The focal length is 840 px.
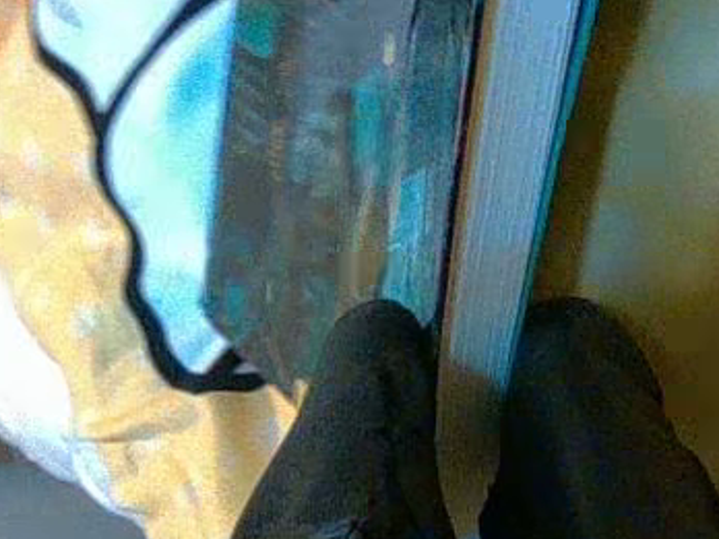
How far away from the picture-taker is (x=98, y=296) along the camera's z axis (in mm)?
222

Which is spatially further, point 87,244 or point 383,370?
point 87,244

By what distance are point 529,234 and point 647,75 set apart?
0.83 inches

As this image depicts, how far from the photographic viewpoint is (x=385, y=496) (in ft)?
0.213

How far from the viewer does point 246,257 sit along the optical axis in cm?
17.4

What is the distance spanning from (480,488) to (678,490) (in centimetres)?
2.5

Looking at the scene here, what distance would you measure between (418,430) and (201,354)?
0.416 ft

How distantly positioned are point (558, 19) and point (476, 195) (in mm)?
17

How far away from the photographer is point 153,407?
0.689 ft

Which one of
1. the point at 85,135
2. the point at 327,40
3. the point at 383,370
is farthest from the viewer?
the point at 85,135

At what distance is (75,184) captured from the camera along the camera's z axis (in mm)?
228

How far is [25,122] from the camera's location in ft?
0.804

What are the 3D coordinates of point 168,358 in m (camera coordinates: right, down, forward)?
(-0.046, 0.022, 0.204)

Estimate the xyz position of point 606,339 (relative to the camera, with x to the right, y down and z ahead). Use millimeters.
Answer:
(25, 7, 83)

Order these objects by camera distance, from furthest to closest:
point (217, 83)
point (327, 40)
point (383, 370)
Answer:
point (217, 83) → point (327, 40) → point (383, 370)

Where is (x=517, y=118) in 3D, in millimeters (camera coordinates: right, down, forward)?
(14, -14, 76)

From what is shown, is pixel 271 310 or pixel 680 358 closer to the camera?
pixel 680 358

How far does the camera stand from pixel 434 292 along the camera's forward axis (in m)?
0.082

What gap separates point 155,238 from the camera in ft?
0.672

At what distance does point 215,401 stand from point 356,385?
12.2 centimetres

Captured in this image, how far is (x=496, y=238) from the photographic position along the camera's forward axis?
0.260ft

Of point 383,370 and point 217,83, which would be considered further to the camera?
point 217,83
